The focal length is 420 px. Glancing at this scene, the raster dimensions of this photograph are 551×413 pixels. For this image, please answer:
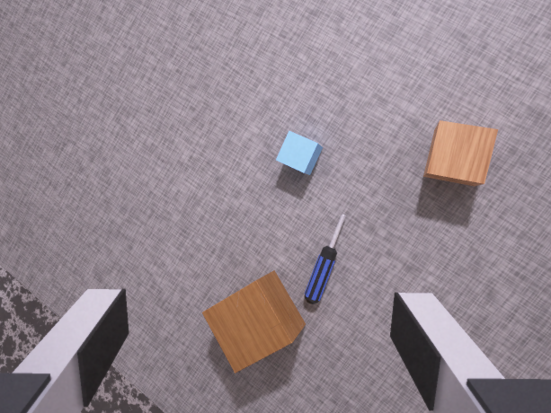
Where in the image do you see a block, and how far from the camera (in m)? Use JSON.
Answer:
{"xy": [254, 321], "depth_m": 0.335}

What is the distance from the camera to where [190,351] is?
1.349ft

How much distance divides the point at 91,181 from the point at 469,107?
366mm

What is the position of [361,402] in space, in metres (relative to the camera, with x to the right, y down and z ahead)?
(0.074, 0.170, 0.368)

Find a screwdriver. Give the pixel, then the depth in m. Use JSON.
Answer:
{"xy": [323, 268], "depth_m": 0.363}

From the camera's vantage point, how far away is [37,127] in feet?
1.506

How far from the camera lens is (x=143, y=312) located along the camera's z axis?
16.72 inches

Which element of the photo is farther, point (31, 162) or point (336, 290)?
point (31, 162)

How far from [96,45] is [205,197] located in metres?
0.202

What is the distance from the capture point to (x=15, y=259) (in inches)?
18.41

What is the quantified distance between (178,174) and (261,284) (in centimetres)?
14.6

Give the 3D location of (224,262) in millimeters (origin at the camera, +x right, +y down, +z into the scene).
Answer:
(-49, 53, 402)

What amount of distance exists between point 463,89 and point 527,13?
0.071 m

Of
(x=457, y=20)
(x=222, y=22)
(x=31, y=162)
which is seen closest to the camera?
(x=457, y=20)

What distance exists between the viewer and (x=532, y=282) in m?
0.334

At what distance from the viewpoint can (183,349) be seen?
1.355ft

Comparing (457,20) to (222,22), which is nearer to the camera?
(457,20)

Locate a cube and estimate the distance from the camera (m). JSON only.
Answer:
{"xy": [299, 153], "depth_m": 0.355}

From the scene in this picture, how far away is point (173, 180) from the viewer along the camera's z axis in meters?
0.416

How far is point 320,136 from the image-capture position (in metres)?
0.377
